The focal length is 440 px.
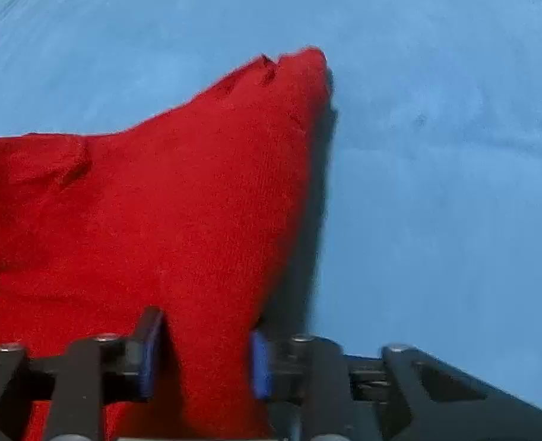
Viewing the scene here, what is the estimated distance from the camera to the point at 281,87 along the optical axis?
0.20m

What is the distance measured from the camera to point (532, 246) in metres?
0.16

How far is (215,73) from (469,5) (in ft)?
0.67

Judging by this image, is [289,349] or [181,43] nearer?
[289,349]

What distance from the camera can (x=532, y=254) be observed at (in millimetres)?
162

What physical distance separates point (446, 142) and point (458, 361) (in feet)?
0.37

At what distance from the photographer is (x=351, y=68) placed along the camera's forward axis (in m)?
0.27

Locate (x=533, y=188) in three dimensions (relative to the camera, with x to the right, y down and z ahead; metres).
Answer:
(0.123, -0.015, 0.180)

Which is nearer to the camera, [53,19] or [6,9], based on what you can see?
[53,19]

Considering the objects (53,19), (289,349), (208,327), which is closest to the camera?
(289,349)

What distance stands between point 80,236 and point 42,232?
0.077 ft

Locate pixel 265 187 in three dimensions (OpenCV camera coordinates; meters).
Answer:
(-0.002, -0.013, 0.172)

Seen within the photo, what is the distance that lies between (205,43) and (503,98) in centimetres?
24.0

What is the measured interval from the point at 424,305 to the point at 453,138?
9.5cm

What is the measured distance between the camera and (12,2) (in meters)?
0.80

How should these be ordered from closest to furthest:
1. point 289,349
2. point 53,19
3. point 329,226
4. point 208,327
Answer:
point 289,349 < point 208,327 < point 329,226 < point 53,19

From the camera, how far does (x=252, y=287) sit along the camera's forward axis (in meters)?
0.14

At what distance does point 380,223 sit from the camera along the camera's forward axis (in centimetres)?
19.2

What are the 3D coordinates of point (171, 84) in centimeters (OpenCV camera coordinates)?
(-7.3, -10.4, 32.0)

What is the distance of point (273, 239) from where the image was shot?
154 millimetres

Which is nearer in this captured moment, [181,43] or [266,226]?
[266,226]

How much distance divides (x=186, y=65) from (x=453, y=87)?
203 mm

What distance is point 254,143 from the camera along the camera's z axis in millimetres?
185
